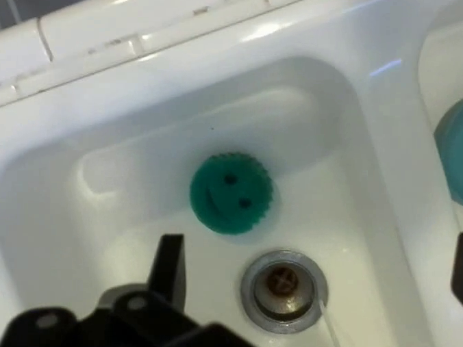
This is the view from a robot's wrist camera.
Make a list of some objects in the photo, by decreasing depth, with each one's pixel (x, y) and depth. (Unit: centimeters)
1. metal sink drain: [281, 291]; 65.9 cm
2. green smiley sponge: [231, 193]; 59.6 cm

